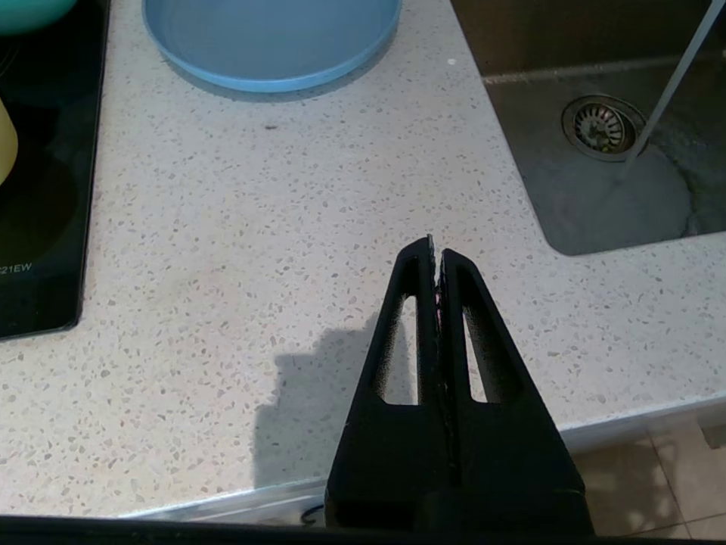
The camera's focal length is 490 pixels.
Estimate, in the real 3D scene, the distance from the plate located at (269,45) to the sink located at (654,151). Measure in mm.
527 millimetres
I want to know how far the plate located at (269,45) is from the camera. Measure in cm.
38.6 centimetres
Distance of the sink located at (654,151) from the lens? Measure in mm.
642 millimetres
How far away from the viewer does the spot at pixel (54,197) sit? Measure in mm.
321 millimetres
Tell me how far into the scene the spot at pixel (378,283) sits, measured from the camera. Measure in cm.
29.8 centimetres
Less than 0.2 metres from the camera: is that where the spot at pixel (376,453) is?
yes
